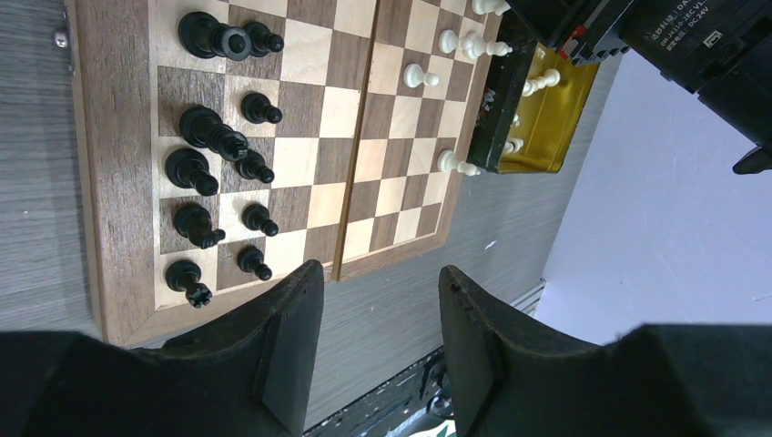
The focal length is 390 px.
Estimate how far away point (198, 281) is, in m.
0.205
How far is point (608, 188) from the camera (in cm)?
70.8
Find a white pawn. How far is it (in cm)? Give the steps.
Location: (416, 77)
Endpoints: (404, 71), (434, 86)
Apparent size = √((434 - 404)² + (86 - 71)²) = 34 px
Actual size ≈ 2.3 cm
Depth = focal length × actual size / apparent size = 390 × 2.3 / 34 = 26.4 cm
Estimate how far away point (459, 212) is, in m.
0.455
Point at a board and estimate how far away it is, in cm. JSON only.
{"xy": [140, 81], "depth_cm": 16.4}
